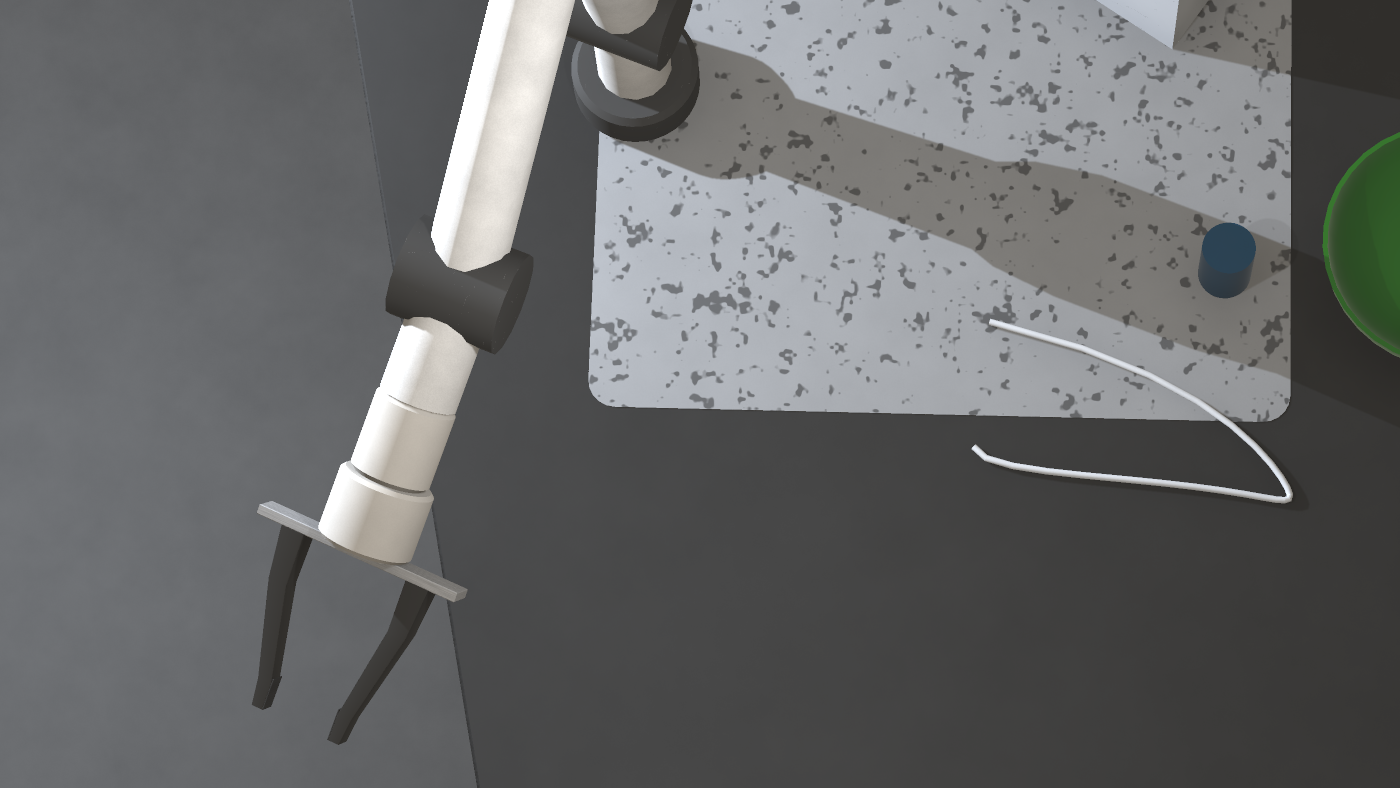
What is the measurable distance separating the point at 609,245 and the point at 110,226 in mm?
1078

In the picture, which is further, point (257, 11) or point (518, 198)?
point (257, 11)

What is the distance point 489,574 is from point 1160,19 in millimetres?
536

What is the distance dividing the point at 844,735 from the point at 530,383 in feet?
0.96

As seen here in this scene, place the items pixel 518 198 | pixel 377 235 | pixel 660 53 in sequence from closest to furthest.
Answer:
pixel 518 198
pixel 660 53
pixel 377 235

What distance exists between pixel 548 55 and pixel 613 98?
1.193 feet

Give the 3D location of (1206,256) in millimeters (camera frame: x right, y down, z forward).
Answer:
(306, -83, 3186)

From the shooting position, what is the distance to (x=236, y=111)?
168.12 inches

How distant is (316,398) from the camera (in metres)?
4.20

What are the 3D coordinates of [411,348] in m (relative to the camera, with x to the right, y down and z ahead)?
(-0.162, -0.025, 2.951)

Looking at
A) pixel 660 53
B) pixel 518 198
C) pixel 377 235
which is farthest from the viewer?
pixel 377 235

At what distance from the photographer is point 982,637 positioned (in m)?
3.17

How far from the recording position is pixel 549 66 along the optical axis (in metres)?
2.89

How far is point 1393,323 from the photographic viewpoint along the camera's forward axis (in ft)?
10.53

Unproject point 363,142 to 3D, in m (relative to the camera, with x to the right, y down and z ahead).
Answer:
(-0.272, -0.203, 4.258)

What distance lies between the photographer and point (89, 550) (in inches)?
163.93

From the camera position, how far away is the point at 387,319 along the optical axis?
4.21 m

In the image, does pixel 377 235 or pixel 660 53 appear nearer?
pixel 660 53

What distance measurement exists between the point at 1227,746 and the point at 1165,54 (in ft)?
1.45

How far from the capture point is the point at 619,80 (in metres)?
3.21

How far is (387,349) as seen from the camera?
4205mm

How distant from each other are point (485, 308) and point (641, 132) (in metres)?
0.35

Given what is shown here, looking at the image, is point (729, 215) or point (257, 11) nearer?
point (729, 215)
